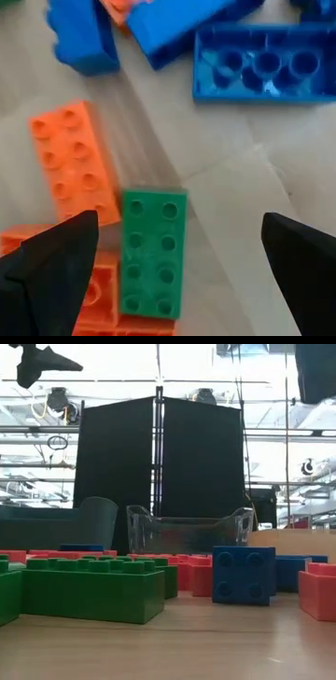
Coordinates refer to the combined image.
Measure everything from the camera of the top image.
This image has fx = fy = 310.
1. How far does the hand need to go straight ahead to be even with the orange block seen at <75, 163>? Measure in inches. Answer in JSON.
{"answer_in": 1.8}
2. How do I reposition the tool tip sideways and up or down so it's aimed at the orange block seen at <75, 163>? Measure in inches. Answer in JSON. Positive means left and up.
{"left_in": 2.0, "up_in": 0.2}
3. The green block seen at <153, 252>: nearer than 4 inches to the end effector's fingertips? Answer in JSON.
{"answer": true}
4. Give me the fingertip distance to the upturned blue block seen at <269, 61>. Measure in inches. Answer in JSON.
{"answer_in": 3.2}
